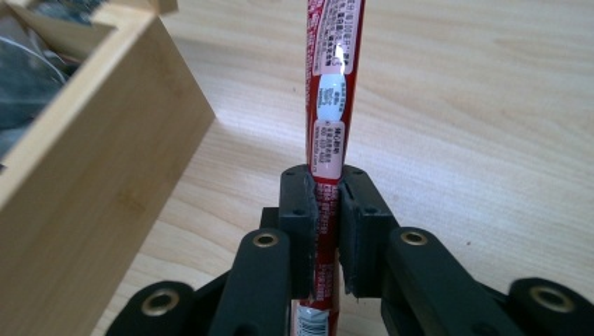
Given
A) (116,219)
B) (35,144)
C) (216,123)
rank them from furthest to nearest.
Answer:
(216,123) → (116,219) → (35,144)

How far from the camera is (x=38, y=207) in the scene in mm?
104

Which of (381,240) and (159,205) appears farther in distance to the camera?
(159,205)

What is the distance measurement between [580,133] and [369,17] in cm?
14.5

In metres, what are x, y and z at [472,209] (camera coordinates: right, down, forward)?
(0.088, 0.021, 0.152)

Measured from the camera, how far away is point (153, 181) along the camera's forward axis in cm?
15.5

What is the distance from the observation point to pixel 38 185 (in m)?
0.102

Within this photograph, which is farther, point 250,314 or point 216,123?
point 216,123

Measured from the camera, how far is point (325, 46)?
3.30 inches

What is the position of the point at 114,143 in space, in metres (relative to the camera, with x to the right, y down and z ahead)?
(-0.076, -0.010, 0.126)

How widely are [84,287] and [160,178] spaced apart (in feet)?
0.192

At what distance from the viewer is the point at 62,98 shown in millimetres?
108

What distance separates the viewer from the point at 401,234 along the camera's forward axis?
0.070 metres

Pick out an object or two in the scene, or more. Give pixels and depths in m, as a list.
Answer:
- red stick sachet (334, 105): 0.086 m
- wooden tea box (90, 174): 0.120 m
- bare table (491, 126): 0.170 m

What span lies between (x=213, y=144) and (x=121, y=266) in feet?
0.263

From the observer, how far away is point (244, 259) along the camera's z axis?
63 mm

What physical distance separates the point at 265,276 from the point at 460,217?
128 millimetres

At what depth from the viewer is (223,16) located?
232mm
